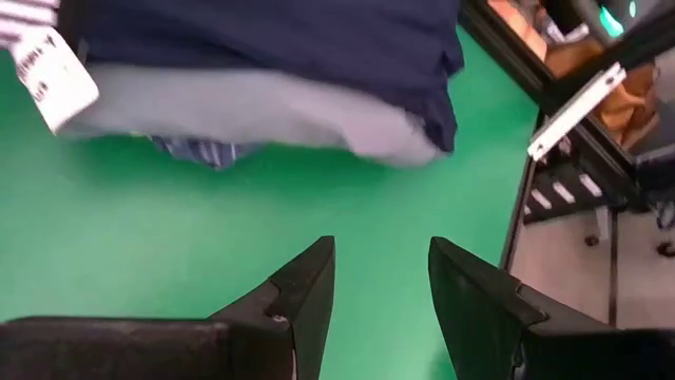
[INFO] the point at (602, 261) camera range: 202.5 cm.
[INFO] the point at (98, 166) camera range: 22.4 cm.
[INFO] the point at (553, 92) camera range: 51.2 cm.
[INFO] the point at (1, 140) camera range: 20.4 cm.
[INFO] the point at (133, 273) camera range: 21.5 cm.
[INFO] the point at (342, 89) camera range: 22.6 cm.
